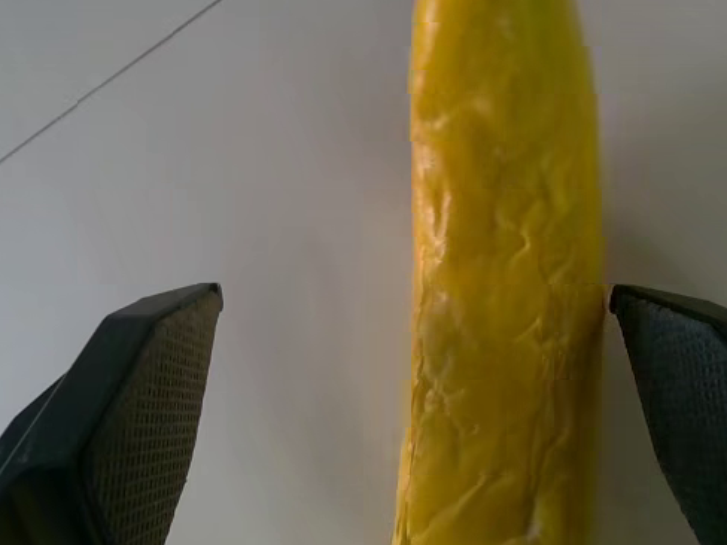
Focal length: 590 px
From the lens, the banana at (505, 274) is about 0.08 metres away.
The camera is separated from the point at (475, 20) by 0.09 metres.
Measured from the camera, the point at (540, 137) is 0.08 metres away.
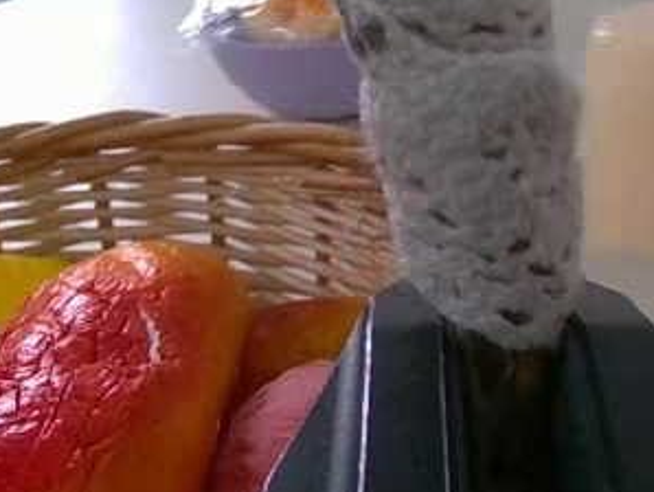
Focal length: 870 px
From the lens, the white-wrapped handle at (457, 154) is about 0.07 metres away.
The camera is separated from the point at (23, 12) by 0.78 metres.
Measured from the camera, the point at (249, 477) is 0.17 metres away.
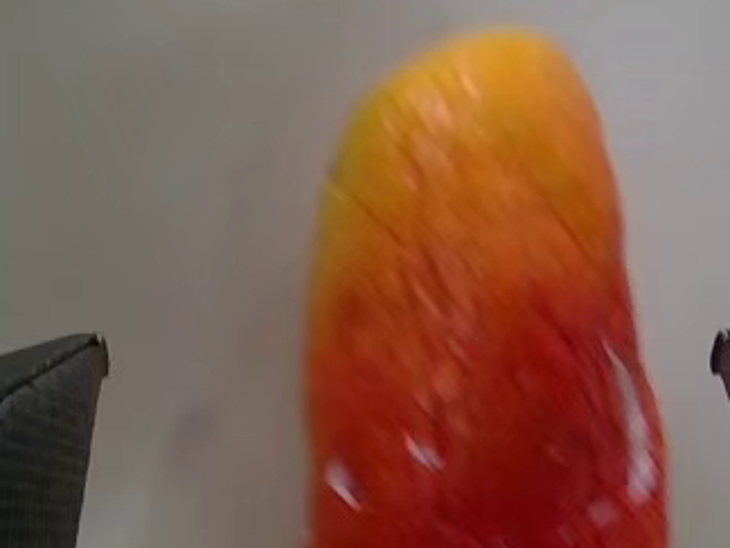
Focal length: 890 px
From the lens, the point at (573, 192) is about 0.13 metres away.
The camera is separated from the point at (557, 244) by 0.12 metres.
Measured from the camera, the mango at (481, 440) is 0.10 metres away.
